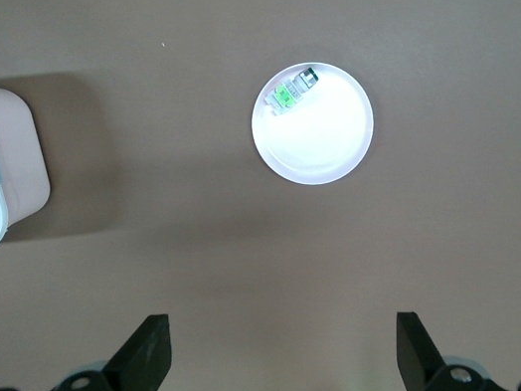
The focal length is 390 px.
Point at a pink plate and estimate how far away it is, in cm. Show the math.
Location: (322, 140)
Edges: (252, 123), (373, 123)
Apparent size = 373 − 252 = 121 px
Real size ≈ 18.6 cm
Depth = focal length × real size ÷ apparent size = 390 × 18.6 ÷ 121 = 60.0 cm
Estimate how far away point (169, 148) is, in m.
0.610
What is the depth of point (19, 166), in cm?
53.5
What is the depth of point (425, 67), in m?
0.585
